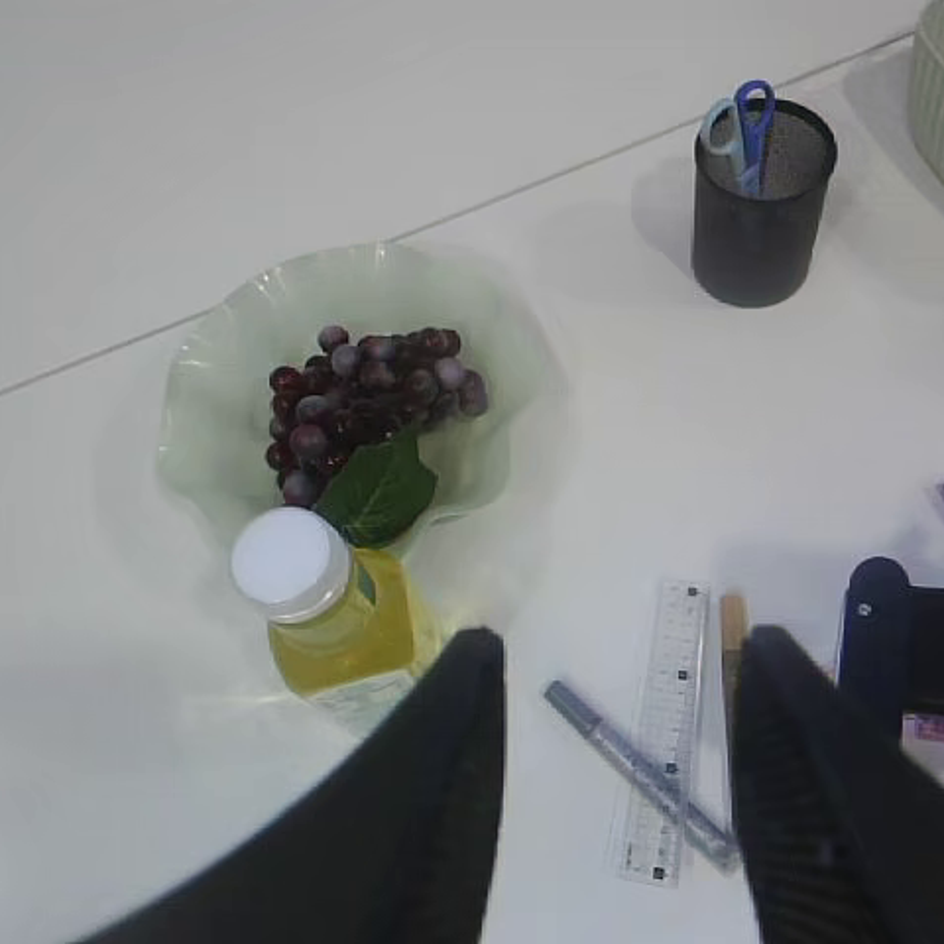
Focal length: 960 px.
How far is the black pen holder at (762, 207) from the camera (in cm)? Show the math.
Physical span: about 10.3 cm
Edges: (762, 306), (766, 140)
Apparent span = sqrt((766 - 762)^2 + (306 - 140)^2) = 166 px
Distance = focal length * physical span / apparent span = 960 * 10.3 / 166 = 59.6 cm
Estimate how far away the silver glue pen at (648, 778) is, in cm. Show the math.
Physical span: about 13.0 cm
Edges: (549, 683), (736, 863)
Apparent span = sqrt((736 - 549)^2 + (863 - 683)^2) = 260 px
Distance = focal length * physical span / apparent span = 960 * 13.0 / 260 = 48.0 cm
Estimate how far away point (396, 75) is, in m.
0.76
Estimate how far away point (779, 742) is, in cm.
9.4
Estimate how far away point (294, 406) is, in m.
0.58
